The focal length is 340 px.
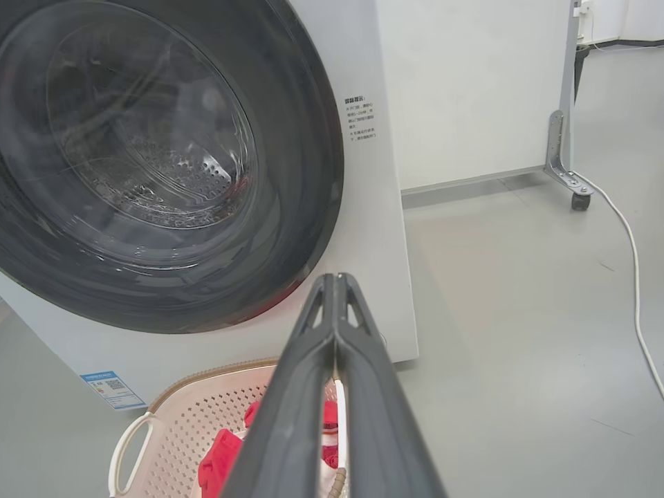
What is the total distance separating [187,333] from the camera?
19.62 inches

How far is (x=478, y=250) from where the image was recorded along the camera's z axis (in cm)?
87.6

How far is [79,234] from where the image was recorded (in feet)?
1.551

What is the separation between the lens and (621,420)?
0.442m

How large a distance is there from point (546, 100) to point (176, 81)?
3.177 ft

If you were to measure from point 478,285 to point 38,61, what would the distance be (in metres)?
0.801

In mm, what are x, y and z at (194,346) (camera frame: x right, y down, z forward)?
(-221, 156, 549)

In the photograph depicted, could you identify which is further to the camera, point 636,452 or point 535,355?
point 535,355

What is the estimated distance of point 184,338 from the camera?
539 mm

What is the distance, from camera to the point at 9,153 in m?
0.415

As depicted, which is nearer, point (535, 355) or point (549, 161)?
point (535, 355)

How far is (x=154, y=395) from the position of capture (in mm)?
607

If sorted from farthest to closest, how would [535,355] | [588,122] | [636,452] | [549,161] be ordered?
[588,122] > [549,161] > [535,355] > [636,452]

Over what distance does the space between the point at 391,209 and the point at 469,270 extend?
45.4cm

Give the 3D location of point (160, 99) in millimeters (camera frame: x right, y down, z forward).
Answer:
(-200, -174, 420)

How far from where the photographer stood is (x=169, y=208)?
0.490 metres

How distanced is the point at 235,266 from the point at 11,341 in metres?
1.098
